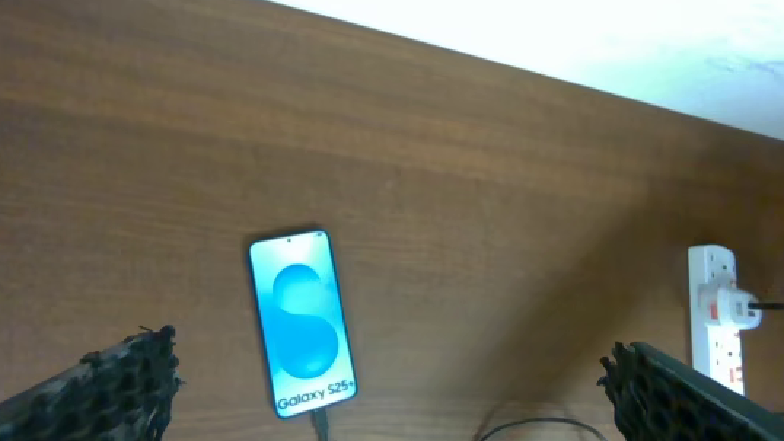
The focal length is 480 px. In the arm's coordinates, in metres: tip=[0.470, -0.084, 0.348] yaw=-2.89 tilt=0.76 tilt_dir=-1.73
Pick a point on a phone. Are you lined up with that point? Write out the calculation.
Phone: at (308, 355)
Spot straight below the gripper: (255, 318)
Offset right in the picture ≈ 0.049 m
Offset up in the picture ≈ -0.032 m
Picture right, in the arm's axes = (cos(yaw), sin(yaw)) = (cos(-2.89), sin(-2.89)) = (-0.969, -0.249)
Picture up, in the arm's axes = (-sin(yaw), cos(yaw)) = (0.249, -0.969)
Move = offset right × picture right + offset up × picture up = 0.049 × (-0.969, -0.249) + (-0.032) × (0.249, -0.969) = (-0.055, 0.019) m
Target = tip + move = (0.470, -0.084) + (-0.055, 0.019) = (0.415, -0.065) m
Length of the move = √((-0.055)² + 0.019²) = 0.058 m
Lined up (within 0.02 m)? 0.058 ≥ 0.02, so no
